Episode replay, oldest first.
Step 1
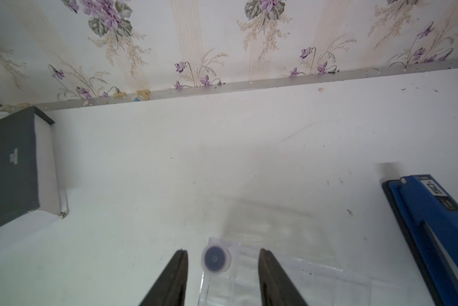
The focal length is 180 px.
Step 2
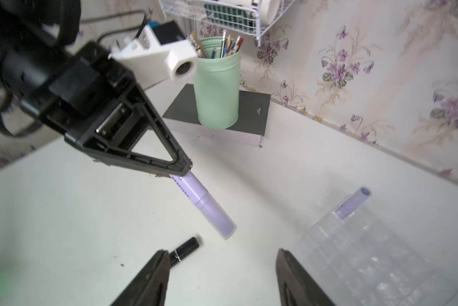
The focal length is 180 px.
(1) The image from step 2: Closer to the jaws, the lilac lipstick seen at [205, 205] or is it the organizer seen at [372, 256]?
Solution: lilac lipstick
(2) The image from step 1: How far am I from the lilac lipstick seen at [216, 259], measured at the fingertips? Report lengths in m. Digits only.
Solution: 0.014
